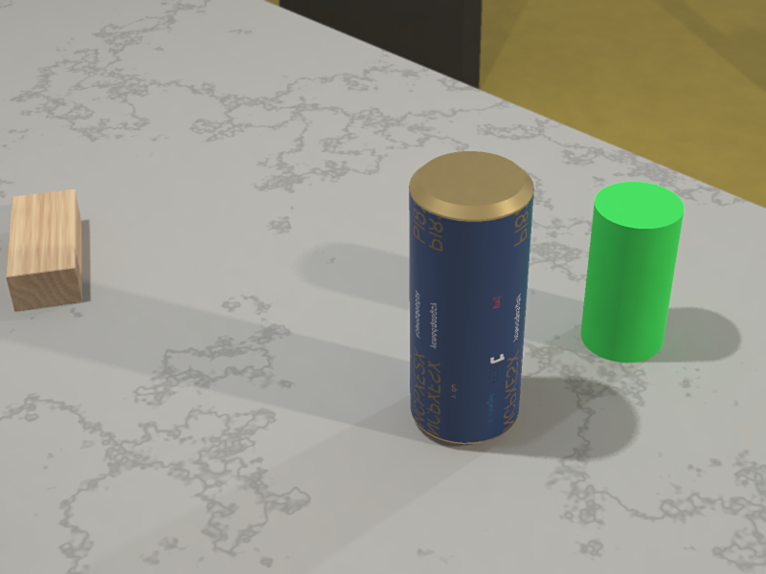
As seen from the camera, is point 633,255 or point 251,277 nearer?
point 633,255

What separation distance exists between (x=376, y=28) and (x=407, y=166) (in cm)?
196.3

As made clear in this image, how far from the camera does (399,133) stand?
804mm

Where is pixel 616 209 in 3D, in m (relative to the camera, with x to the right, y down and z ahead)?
(0.113, -0.037, 0.568)

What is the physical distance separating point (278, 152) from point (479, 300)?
1.048 feet

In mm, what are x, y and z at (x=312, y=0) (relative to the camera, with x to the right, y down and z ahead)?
(-167, -681, 2785)

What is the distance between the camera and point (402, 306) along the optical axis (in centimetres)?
64.5

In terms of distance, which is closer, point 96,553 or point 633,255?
point 96,553

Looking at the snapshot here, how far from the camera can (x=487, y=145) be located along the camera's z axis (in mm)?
788

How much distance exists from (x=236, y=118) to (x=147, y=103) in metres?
0.071

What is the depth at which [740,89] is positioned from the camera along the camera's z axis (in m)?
2.586

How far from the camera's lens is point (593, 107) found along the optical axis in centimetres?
252.9

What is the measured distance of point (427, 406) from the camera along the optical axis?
54.8 centimetres

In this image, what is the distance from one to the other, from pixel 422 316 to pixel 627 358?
13.8 cm

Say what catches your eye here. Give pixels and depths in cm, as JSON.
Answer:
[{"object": "cylinder", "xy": [630, 270], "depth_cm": 57.0}]

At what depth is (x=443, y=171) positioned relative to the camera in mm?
500

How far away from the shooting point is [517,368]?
0.541 m

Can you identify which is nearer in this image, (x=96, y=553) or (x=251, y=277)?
(x=96, y=553)
